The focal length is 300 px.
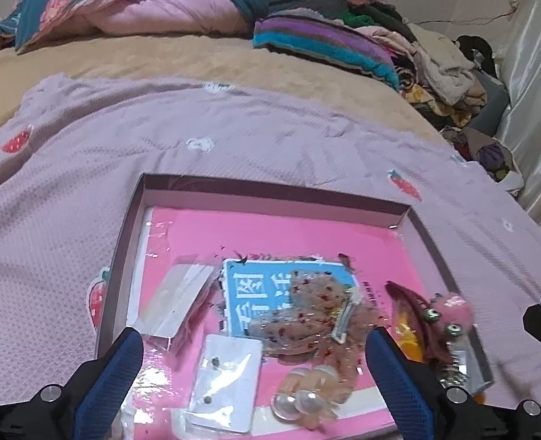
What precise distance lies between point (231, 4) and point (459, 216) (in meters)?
1.065

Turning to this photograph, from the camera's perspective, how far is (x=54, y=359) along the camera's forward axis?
151mm

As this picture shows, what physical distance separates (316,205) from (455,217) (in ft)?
0.883

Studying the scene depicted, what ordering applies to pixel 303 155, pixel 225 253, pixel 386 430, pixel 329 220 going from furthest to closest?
pixel 303 155 > pixel 329 220 > pixel 225 253 > pixel 386 430

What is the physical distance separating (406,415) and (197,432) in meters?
0.138

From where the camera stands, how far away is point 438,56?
1.396 meters

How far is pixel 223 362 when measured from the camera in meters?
0.180

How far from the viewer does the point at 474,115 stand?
1.514m

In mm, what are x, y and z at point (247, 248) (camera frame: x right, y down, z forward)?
(-21, 25, 274)

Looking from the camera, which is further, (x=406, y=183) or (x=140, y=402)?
(x=406, y=183)

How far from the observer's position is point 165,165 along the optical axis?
324mm

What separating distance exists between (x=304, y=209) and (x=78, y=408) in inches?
11.14

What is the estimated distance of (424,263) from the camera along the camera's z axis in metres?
0.306

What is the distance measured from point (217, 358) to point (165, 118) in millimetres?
341

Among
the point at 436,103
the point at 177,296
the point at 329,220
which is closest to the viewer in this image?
the point at 177,296

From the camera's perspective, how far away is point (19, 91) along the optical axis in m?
0.451

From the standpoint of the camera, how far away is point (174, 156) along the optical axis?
1.110ft

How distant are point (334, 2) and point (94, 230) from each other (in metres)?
2.026

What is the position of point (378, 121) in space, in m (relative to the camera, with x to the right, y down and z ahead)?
(0.260, -0.240, 0.674)

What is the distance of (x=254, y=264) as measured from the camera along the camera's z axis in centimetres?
26.2

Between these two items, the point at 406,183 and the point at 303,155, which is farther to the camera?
the point at 406,183

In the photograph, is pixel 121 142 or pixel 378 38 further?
pixel 378 38

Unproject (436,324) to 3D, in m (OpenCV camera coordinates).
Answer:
(0.135, 0.080, 0.207)
